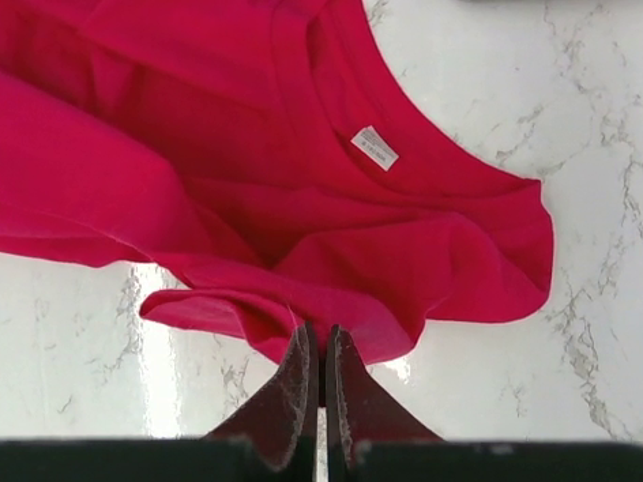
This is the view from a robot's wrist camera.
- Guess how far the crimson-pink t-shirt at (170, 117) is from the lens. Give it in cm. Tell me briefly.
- The depth is 30.4 cm.
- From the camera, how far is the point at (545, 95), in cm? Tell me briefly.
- 31.4 cm, roughly.
